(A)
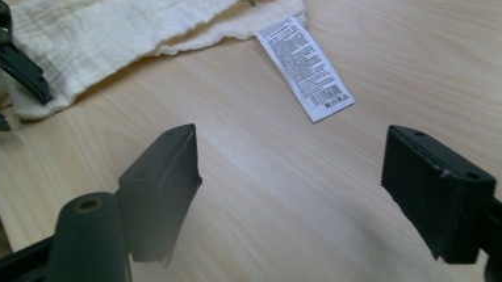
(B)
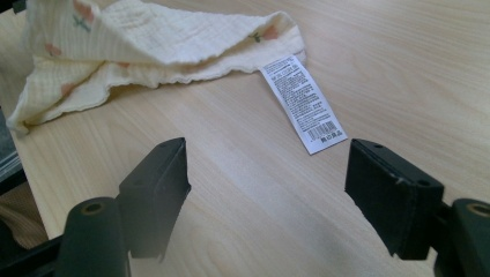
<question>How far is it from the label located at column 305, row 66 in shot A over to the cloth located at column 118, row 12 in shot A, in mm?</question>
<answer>193mm</answer>
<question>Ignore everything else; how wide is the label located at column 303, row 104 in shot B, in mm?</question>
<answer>28mm</answer>
